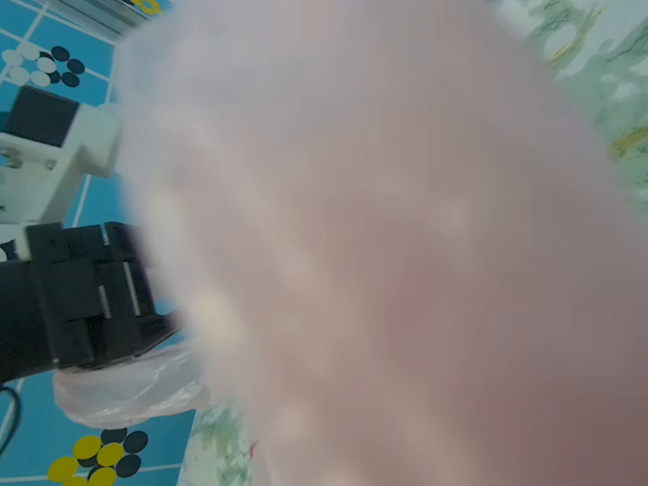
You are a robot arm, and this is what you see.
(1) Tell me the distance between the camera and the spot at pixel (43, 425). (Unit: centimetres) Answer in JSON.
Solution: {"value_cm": 64.9}
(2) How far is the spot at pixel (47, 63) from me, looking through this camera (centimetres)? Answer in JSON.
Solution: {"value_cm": 68.2}
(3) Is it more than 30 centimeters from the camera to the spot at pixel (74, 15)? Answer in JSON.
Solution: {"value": true}
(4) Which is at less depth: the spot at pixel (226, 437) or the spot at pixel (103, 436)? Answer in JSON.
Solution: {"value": "spot at pixel (226, 437)"}
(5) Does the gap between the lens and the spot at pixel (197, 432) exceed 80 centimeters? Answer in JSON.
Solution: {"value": false}
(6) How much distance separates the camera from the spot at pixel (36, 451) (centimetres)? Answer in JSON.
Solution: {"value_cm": 64.6}
